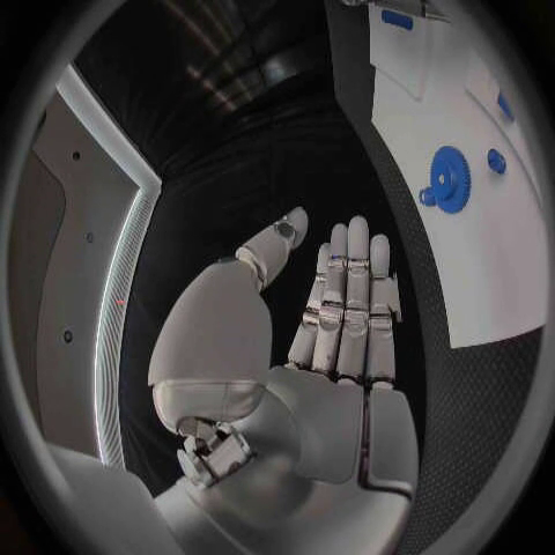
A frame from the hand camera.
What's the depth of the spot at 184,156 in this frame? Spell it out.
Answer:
one thousand two hundred eight millimetres
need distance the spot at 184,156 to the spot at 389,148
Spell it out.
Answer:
one thousand six hundred ninety-three millimetres
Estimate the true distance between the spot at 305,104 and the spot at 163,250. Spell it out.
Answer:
one thousand three hundred seventy-two millimetres
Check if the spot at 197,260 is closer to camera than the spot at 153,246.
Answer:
yes
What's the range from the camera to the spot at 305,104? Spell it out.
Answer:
eight hundred sixty millimetres
